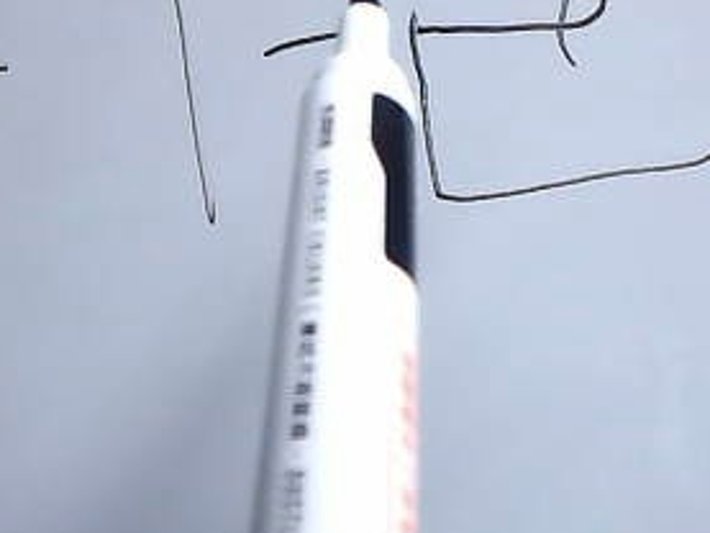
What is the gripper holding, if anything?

Apparently a white marker, though no gripper is visible.

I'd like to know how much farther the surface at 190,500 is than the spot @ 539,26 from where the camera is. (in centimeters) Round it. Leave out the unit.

13

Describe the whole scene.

A white marker with a black patch and blurry printing on its side extends up from the bottom of the view. Behind it is a pale, bluish-grey writing surface with several thin black lines drawn near the top. The lower part of the surface is mostly blank, with soft shading.

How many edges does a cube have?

A cube has twelve edges.

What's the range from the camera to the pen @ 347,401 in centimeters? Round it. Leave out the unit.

11

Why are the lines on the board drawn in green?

The lines on the board are black, not green.

